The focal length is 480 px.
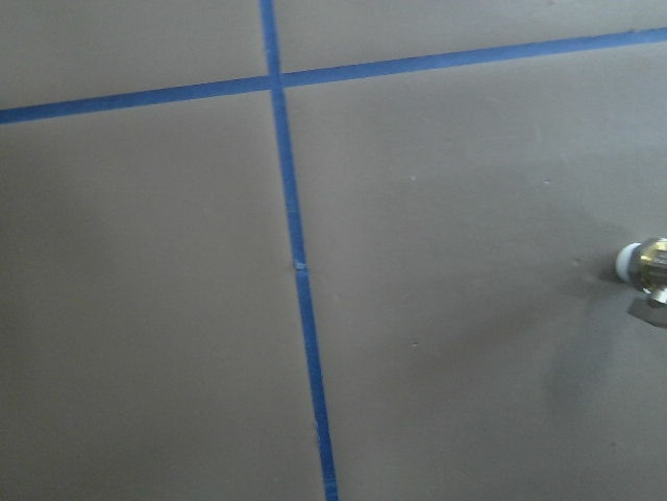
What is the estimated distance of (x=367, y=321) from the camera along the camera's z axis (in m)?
0.358

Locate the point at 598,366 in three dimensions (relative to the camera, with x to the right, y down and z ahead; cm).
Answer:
(20.2, 8.6, 36.9)

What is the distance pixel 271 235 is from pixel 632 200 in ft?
0.887

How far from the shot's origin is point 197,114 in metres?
0.344

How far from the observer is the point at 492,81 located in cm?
35.2

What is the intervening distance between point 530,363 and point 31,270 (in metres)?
0.371

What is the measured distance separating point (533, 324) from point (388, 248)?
0.124 meters

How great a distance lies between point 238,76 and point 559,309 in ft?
0.955

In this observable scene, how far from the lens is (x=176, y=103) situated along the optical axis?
13.49 inches

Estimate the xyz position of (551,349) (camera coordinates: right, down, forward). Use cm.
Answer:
(16.5, 7.2, 36.6)

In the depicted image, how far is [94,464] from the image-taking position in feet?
1.160

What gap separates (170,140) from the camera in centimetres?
34.4

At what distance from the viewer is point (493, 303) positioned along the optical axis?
1.188 ft

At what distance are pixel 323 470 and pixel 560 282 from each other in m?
0.226

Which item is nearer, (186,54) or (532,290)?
(186,54)

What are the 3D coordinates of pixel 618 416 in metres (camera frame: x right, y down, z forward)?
(0.219, 0.126, 0.372)

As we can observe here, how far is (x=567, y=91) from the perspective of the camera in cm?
35.5

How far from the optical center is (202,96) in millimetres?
343

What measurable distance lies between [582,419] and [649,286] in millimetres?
113
